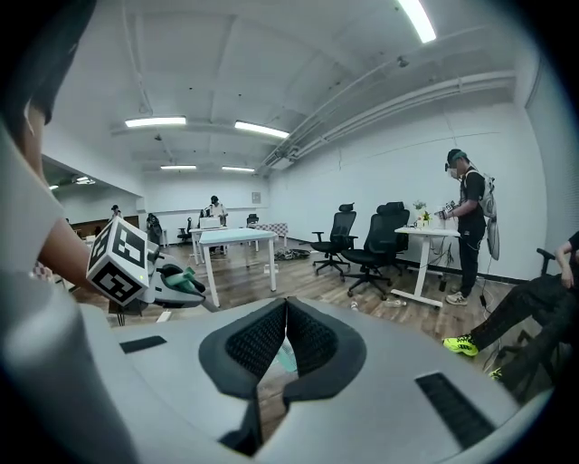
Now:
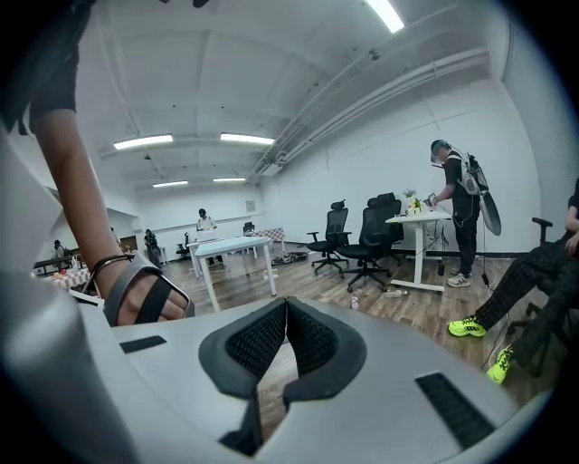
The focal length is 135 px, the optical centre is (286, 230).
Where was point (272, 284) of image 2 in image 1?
[273, 279]
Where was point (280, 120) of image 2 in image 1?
[296, 115]
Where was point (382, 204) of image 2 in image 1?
[391, 212]
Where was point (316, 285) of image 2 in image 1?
[316, 286]
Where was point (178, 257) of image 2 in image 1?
[179, 241]
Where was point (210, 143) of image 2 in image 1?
[223, 130]
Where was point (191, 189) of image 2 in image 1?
[198, 175]
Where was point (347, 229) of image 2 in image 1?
[353, 233]
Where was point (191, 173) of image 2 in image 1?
[200, 158]
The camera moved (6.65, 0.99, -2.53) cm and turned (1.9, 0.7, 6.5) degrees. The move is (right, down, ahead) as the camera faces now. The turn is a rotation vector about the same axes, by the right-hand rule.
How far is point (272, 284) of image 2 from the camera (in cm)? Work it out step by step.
Match in image 1: (273, 279)
Lens distortion: small
With the camera's turn undone = (273, 279) rotated by (-1.9, -0.7, -6.5) degrees = (277, 285)
Disparity in x = 277 - 272 = 5 px, too small to triangulate
Depth ≈ 167.6 cm
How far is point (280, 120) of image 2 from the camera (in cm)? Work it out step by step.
Match in image 1: (296, 115)
Lens distortion: too large to triangulate
Depth ≈ 321.9 cm
